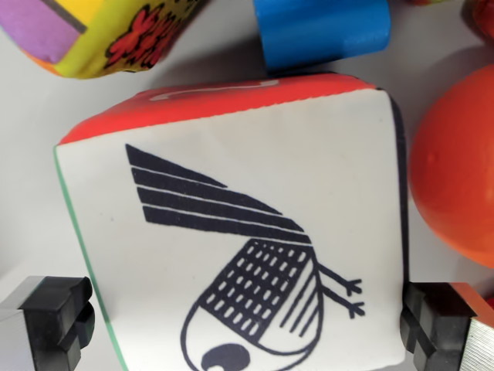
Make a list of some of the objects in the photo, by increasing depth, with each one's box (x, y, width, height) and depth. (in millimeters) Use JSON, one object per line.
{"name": "colorful fabric toy", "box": [0, 0, 200, 79], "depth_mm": 81}
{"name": "colorful fabric toy", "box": [56, 74, 352, 297], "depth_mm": 94}
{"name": "red object", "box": [60, 73, 315, 71], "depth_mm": 99}
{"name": "orange ball", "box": [409, 65, 85, 203], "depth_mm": 119}

